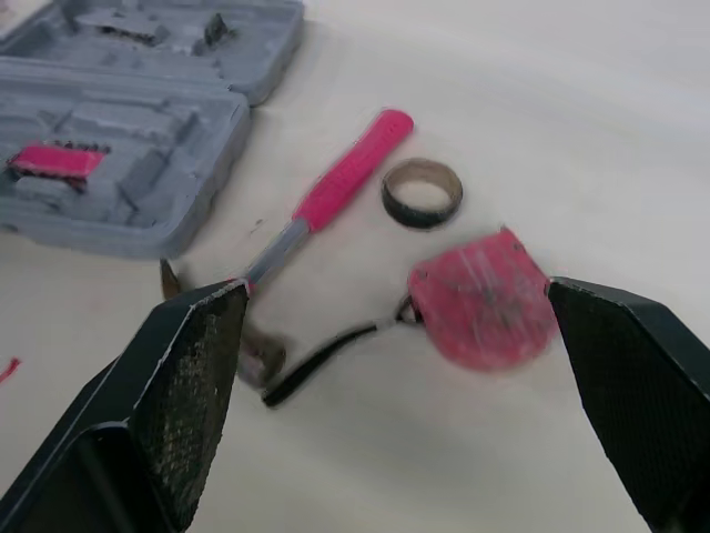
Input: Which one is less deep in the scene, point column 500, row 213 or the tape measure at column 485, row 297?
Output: tape measure at column 485, row 297
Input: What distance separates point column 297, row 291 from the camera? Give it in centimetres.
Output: 21
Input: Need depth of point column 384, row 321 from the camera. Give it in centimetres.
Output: 20
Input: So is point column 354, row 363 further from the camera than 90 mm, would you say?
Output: yep
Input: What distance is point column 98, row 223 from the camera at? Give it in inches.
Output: 8
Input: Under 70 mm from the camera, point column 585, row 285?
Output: nope
